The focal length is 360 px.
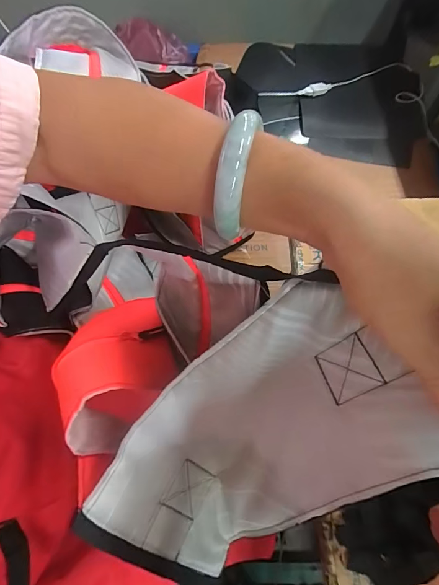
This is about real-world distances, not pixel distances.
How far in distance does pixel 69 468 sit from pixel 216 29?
116.2 cm

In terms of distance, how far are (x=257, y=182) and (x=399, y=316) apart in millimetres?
96

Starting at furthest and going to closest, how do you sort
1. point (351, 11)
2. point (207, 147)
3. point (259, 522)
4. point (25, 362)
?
1. point (351, 11)
2. point (25, 362)
3. point (259, 522)
4. point (207, 147)

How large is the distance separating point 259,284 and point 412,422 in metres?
0.12

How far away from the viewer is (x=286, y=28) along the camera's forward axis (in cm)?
101.6

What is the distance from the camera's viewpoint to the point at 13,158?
213 mm

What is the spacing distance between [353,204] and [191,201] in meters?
0.10

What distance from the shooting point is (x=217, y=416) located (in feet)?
0.88

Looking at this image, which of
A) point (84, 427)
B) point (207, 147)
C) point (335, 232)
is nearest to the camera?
point (335, 232)

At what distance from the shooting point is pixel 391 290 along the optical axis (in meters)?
0.16

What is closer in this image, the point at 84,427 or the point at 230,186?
the point at 230,186

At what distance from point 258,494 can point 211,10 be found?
1149 mm

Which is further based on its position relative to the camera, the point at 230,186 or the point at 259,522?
the point at 259,522

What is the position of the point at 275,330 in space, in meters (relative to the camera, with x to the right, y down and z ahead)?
(0.036, 0.024, 0.232)

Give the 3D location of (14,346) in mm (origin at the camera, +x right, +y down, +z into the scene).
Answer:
(-265, 69, 460)

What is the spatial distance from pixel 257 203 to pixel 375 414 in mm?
132

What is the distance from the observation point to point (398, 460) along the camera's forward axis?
0.18 m

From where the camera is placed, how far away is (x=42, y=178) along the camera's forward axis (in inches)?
9.79

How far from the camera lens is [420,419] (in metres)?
0.18

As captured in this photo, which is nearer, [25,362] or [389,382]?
[389,382]

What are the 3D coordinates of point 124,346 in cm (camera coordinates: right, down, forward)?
(-9.5, 5.3, 35.8)

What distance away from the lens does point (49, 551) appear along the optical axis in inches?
14.53

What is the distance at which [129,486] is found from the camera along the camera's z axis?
25.9cm
